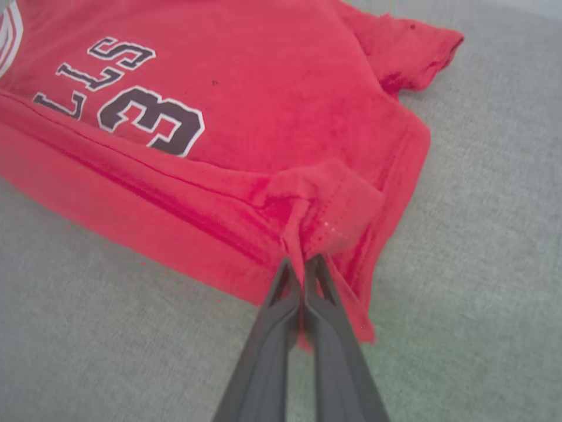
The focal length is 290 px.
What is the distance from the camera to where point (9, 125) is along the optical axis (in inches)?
7.69

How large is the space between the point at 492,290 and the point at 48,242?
0.893ft

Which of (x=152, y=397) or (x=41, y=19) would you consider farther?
(x=41, y=19)

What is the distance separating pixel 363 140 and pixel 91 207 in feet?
0.517

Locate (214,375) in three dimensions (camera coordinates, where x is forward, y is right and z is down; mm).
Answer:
(154, -35, 87)

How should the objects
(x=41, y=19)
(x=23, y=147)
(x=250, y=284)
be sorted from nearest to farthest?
(x=250, y=284) < (x=23, y=147) < (x=41, y=19)

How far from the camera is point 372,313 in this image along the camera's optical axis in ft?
0.481

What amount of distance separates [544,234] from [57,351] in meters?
0.290

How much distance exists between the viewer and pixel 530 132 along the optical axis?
0.170m

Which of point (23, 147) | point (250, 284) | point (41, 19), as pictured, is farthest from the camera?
point (41, 19)

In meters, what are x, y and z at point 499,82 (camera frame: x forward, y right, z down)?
(0.189, 0.151, -0.089)

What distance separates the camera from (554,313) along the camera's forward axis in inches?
5.26

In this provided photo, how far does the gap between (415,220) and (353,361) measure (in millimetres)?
119

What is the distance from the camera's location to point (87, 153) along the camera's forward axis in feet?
0.561

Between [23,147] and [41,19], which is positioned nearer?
[23,147]

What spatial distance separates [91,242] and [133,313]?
0.057 metres

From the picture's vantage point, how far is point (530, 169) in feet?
0.528

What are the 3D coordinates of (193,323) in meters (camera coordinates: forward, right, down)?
(0.163, -0.048, 0.063)

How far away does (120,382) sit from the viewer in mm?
164

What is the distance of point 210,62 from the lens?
213 mm

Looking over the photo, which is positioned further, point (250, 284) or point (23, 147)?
point (23, 147)

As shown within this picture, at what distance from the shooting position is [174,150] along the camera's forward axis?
193 mm

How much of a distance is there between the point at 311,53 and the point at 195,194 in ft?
0.406
